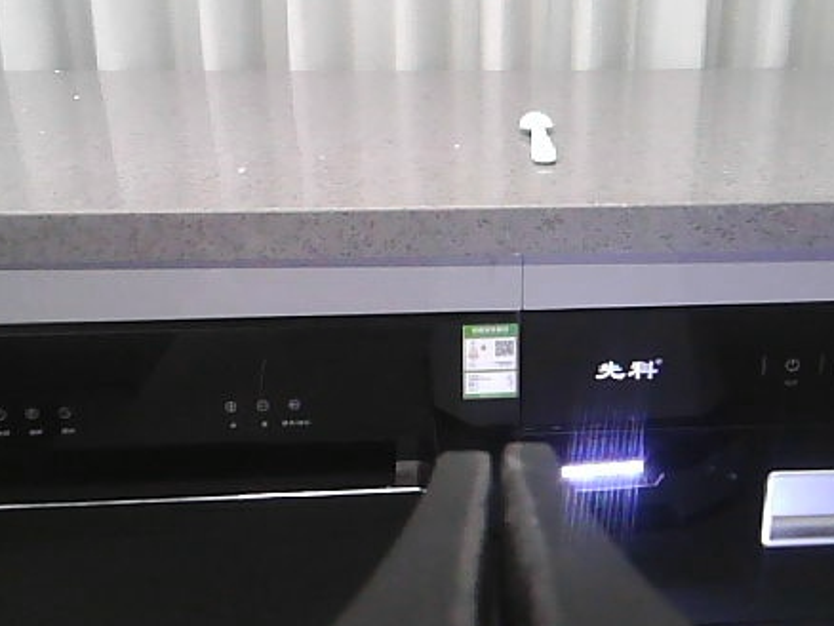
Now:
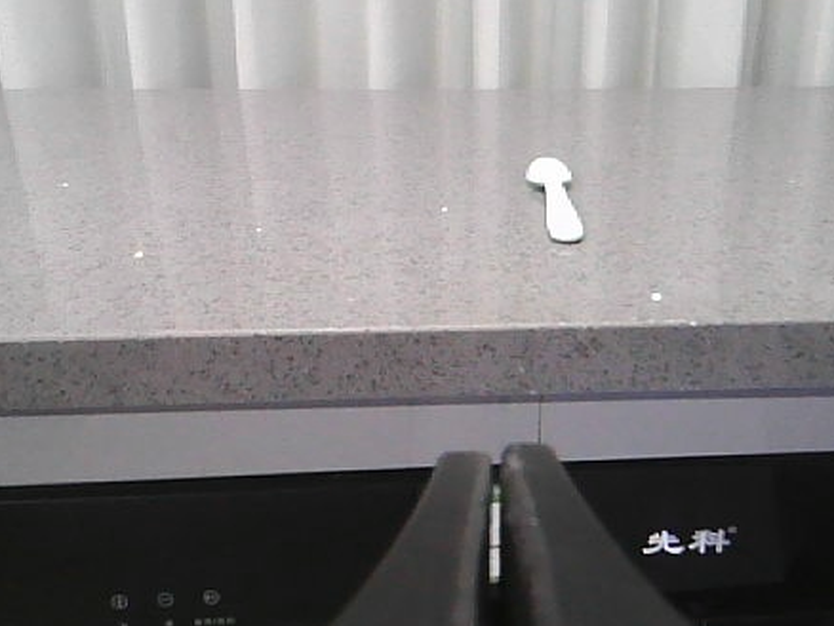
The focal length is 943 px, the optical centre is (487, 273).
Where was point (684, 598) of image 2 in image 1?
[626, 413]
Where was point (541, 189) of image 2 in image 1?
[529, 133]
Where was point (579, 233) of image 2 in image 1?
[554, 158]
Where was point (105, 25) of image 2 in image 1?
[180, 21]
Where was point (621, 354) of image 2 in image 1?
[576, 227]
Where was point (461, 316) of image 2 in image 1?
[467, 202]
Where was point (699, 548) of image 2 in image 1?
[635, 376]
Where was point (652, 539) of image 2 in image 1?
[601, 367]
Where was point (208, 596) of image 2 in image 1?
[292, 403]
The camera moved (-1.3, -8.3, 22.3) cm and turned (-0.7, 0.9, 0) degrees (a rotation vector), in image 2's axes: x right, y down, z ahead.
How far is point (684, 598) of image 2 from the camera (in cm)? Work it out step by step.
In image 1: (626, 413)
Lens distortion: small
With the camera's turn undone = (626, 413) rotated by (0.7, -0.9, 0) degrees = (611, 401)
Parallax in y = 401 - 598 = -197 px
Pixels from centre = 401 - 273 = 128 px
Depth = (focal length × move down - pixels from centre × move ahead) / parallax = (943 × (-8.3) - 128 × 22.3) / (-197) = (-7826.9 - 2854.4) / (-197) = -10681.3 / (-197) = 54.2 cm
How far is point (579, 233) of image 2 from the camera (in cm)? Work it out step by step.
In image 1: (554, 158)
Lens distortion: small
With the camera's turn undone = (554, 158) rotated by (0.7, -0.9, 0) degrees = (539, 146)
Parallax in y = 146 - 233 = -87 px
Pixels from centre = 146 - 273 = -127 px
Depth = (focal length × move down - pixels from centre × move ahead) / parallax = (943 × (-8.3) - (-127) × 22.3) / (-87) = (-7826.9 - (-2832.1)) / (-87) = -4994.8 / (-87) = 57.4 cm
